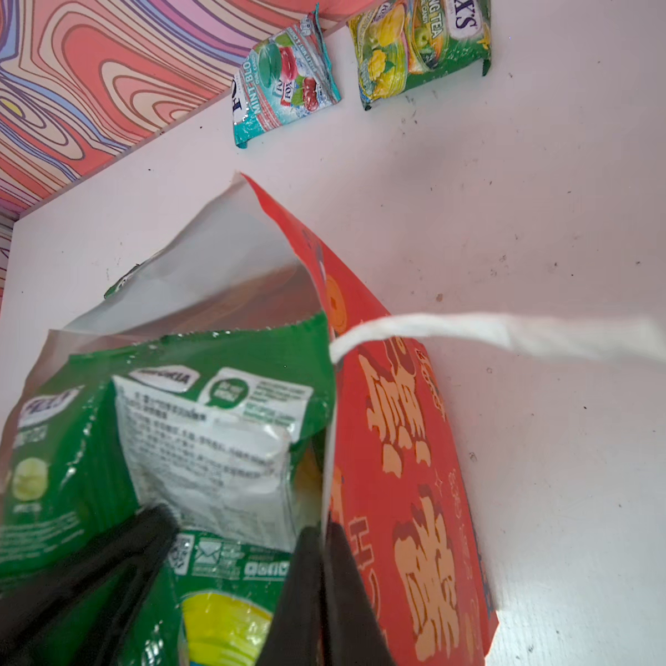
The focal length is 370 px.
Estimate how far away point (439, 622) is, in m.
0.145
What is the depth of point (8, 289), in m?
0.729
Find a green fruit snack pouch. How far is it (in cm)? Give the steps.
Pixel: (283, 79)
Endpoints: (232, 100), (327, 55)
Size in pixels = √((327 - 232)² + (100 - 55)²) = 105 px
Physical size ≈ 13.4 cm
Distance = focal length × physical size / size in pixels = 370 × 13.4 / 105 = 47.2 cm
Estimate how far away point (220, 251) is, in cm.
14.0
